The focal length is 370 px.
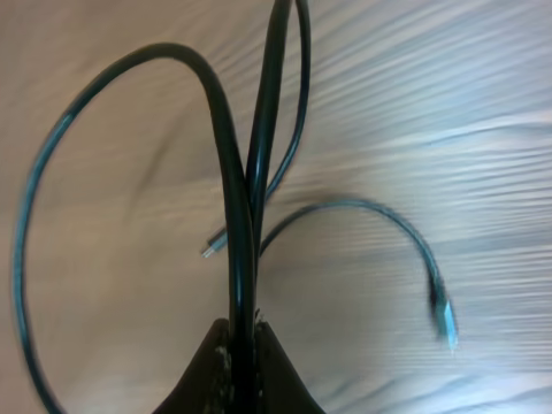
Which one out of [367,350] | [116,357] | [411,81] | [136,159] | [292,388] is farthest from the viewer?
[116,357]

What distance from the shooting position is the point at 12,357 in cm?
36.2

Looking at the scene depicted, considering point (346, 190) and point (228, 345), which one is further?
point (346, 190)

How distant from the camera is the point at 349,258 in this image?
0.273m

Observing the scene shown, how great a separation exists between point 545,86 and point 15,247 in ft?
1.474

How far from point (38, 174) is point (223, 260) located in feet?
0.654

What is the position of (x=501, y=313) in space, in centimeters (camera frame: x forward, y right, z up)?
(25.3, 14.7, -6.9)

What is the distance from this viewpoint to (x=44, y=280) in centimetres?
34.3

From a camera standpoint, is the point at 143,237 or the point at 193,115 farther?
the point at 143,237

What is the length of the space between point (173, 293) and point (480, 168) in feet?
0.809

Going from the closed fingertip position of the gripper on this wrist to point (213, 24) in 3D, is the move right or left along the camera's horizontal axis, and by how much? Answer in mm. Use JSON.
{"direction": "left", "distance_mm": 40}

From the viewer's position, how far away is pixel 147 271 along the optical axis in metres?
0.314

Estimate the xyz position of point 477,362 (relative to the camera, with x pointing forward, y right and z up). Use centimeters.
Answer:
(25.9, 13.5, -10.5)

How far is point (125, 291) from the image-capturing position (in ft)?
1.055

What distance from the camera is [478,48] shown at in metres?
0.243

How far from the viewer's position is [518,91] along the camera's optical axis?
0.787 ft

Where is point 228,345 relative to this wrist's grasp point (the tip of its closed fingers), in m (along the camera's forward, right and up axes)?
(-0.014, -0.002, 0.004)

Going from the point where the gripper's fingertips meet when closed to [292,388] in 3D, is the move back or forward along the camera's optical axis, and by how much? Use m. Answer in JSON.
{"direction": "back", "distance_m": 0.033}

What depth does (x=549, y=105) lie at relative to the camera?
0.778 ft

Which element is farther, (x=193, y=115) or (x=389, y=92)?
(x=193, y=115)

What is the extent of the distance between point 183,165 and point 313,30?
0.140 metres

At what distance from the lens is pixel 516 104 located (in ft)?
0.790

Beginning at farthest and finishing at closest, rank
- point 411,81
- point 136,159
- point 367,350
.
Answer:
point 136,159
point 367,350
point 411,81

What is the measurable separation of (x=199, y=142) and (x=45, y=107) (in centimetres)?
16.0

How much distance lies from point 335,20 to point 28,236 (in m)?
0.333

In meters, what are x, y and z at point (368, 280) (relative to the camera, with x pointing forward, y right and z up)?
(0.271, 0.065, -0.052)

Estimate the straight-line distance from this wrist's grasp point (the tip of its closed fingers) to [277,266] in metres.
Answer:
0.192
